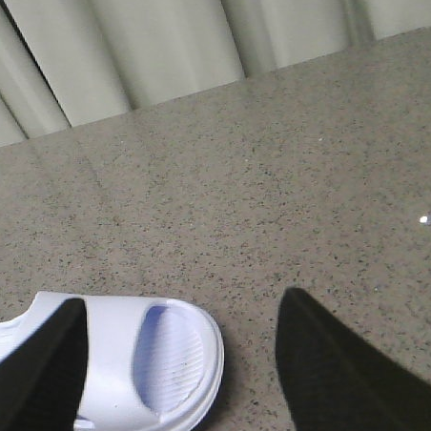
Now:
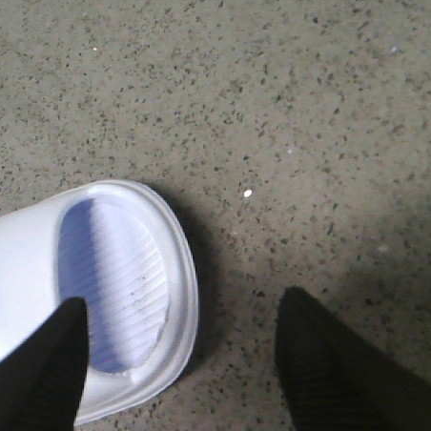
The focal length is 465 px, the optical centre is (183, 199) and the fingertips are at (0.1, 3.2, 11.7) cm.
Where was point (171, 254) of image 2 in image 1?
[211, 353]
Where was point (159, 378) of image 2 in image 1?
[179, 425]
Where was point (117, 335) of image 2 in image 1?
[156, 394]
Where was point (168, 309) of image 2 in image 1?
[199, 383]
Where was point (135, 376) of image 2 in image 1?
[163, 417]
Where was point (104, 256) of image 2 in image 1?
[161, 345]
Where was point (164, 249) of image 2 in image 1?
[207, 348]
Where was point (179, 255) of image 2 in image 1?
[216, 353]
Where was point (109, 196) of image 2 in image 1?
[179, 308]
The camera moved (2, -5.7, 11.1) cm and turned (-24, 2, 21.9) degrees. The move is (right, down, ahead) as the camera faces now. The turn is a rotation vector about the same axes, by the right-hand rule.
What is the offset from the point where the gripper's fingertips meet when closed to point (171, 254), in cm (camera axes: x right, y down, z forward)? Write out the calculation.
Match in image 1: (211, 353)
Lens distortion: small
Corrected for the turn = (211, 353) rotated by (24, -2, -21.9) degrees = (211, 140)
Shift in y = 140 - 254 = -114 px
Pixels from centre = 140 - 199 = -59 px
Depth = (focal length * move down - pixels from centre * move ahead) / shift = (465 * (-5.7) - (-59) * 11.1) / (-114) = (-2650.5 - (-654.9)) / (-114) = -1995.6 / (-114) = 17.5 cm
Right of the camera = (x - centre x) * depth / focal length = (171 - 183) * 17.5 / 465 = -0.5 cm
Down from the camera = (y - centre y) * depth / focal length = (254 - 199) * 17.5 / 465 = 2.1 cm
From the fingertips = (right, down, depth) - fingertips = (-0.5, 2.1, 17.5) - (0.1, 3.2, 11.7) = (-0.6, -1.1, 5.8) cm
If I closed now, would that point be between the fingertips? no
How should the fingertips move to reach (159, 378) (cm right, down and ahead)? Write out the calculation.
Match in image 1: (179, 425)
Lens distortion: small
Corrected for the turn = (179, 425) rotated by (24, -2, -21.9) degrees = (205, 209)
Shift in y = 209 - 378 = -169 px
Pixels from centre = 209 - 199 = 10 px
Depth = (focal length * move down - pixels from centre * move ahead) / shift = (465 * (-5.7) - 10 * 11.1) / (-169) = (-2650.5 - 111) / (-169) = -2761.5 / (-169) = 16.3 cm
Right of the camera = (x - centre x) * depth / focal length = (159 - 183) * 16.3 / 465 = -0.8 cm
Down from the camera = (y - centre y) * depth / focal length = (378 - 199) * 16.3 / 465 = 6.3 cm
From the fingertips = (right, down, depth) - fingertips = (-0.8, 6.3, 16.3) - (0.1, 3.2, 11.7) = (-0.9, 3.1, 4.6) cm
If I closed now, would that point be between the fingertips? no
